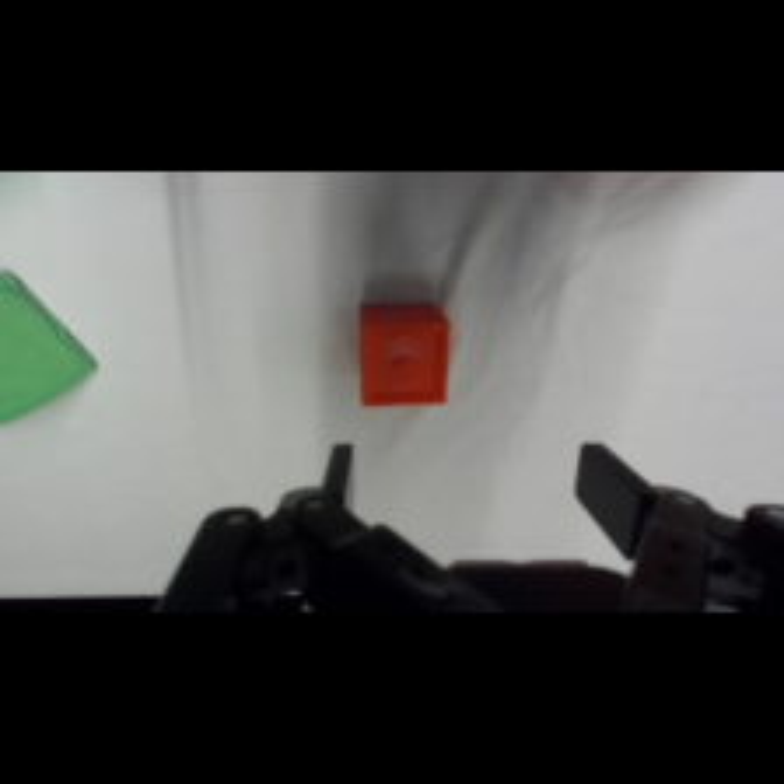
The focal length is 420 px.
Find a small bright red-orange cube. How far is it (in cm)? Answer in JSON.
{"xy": [404, 355], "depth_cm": 26.9}
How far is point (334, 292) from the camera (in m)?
0.297
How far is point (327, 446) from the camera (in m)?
0.345
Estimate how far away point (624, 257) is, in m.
0.299
